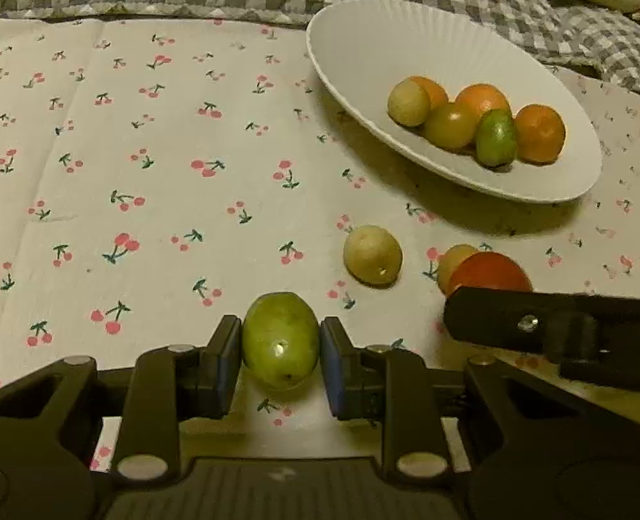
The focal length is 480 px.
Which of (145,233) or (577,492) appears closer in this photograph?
(577,492)

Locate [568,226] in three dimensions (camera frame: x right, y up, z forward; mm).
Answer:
(163, 18, 281)

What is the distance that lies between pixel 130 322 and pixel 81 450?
11.3 centimetres

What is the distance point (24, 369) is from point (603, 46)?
64.3 centimetres

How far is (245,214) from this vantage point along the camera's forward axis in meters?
0.230

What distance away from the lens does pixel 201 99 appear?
0.272 meters

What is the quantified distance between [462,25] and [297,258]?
260mm

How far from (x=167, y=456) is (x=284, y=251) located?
16.1 cm

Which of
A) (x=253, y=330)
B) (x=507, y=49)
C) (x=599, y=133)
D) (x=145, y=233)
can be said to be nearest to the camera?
(x=253, y=330)

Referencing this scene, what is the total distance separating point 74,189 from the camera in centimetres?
21.3

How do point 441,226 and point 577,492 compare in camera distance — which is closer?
point 577,492

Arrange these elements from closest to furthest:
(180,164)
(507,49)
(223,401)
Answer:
(223,401)
(180,164)
(507,49)

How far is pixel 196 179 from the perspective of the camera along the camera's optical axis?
23.7 cm

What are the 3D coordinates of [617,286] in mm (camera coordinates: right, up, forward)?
(189, -21, 260)

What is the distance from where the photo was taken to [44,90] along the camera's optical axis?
0.250m

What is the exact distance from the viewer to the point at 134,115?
0.252 m

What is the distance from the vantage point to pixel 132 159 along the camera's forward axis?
0.234 meters

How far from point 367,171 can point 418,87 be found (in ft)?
0.199

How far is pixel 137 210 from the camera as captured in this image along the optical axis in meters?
0.217

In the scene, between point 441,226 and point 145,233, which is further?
point 441,226

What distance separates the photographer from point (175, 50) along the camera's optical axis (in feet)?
0.997

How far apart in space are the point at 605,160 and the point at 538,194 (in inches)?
7.09

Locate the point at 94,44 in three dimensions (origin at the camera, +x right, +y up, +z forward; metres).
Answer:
(-0.160, 0.152, 0.287)
